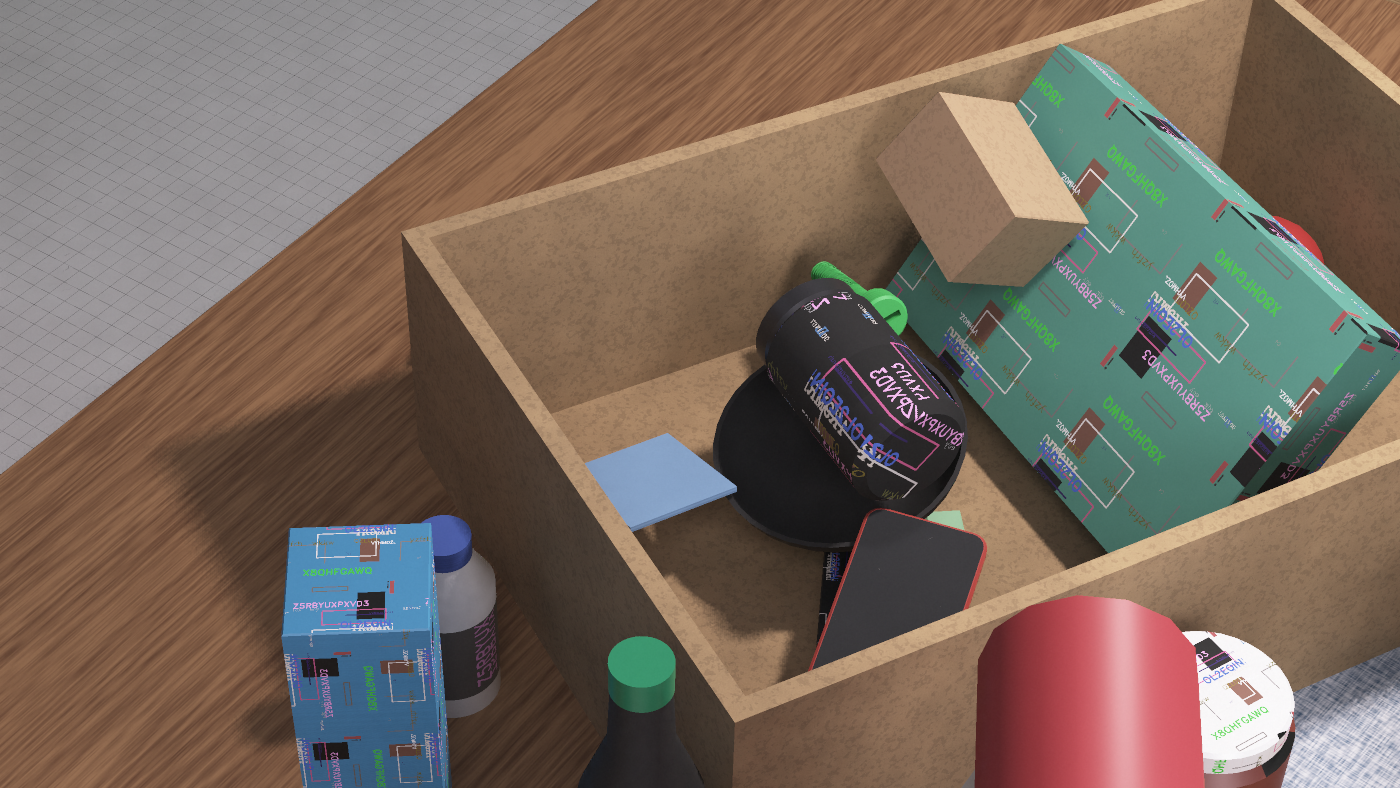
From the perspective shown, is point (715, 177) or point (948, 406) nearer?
point (948, 406)

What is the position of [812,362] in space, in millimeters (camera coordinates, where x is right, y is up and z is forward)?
(62, 17, 1397)

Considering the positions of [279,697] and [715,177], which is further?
[715,177]

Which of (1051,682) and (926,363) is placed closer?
(1051,682)

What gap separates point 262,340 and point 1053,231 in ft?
1.667

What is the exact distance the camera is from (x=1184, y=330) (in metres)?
1.430

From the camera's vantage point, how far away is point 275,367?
159.0cm

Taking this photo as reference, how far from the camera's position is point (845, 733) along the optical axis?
3.991ft

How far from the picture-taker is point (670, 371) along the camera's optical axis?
5.207 ft

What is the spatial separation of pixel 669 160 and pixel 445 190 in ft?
0.962

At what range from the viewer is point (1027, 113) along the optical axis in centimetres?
154.3

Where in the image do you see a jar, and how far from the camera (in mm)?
(859,389), 1372 mm

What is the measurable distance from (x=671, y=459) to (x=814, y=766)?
281 mm

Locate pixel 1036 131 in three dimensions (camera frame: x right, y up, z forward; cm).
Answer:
(20.5, 16.0, 153.5)

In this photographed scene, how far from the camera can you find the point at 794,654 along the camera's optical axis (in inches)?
55.85

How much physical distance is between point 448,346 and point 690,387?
218mm

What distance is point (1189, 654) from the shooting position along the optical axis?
0.984 m

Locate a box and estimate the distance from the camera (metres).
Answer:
[1154, 326], 1.445 metres

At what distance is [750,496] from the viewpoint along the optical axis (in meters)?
1.456
